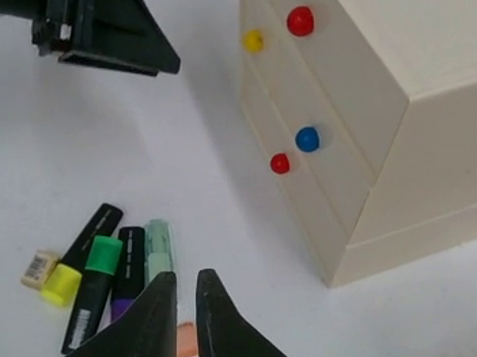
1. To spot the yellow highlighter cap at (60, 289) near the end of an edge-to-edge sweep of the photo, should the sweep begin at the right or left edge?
right
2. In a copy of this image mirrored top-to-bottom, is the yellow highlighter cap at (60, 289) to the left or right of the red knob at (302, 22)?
left
